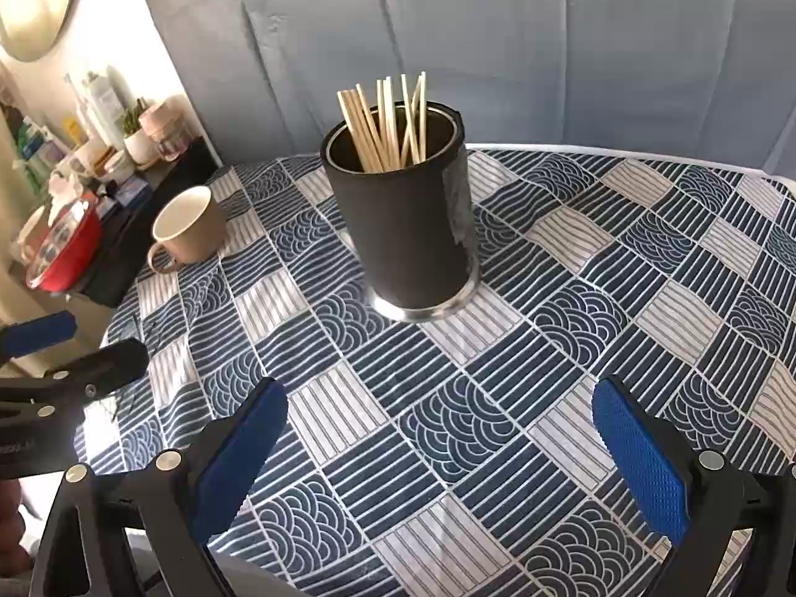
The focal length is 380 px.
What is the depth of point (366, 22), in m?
0.375
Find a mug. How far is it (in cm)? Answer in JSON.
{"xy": [190, 227], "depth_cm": 38.8}
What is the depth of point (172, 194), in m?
0.508
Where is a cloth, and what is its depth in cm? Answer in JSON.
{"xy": [440, 489], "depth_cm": 25.1}
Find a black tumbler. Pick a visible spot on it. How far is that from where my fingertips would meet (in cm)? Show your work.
Where the fingertips would meet: pixel (438, 378), depth ≈ 12.9 cm
Black tumbler: pixel (410, 221), depth ≈ 26.1 cm
Forward = object depth - fingertip depth = 26.1 - 12.9 = 13.2 cm
Right of the fingertips ≈ -1.8 cm
Down from the fingertips ≈ -7.3 cm
Total distance = √(forward² + right² + down²) = √(13.2² + (-1.8)² + (-7.3)²) = 15.2 cm
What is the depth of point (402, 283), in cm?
31.5
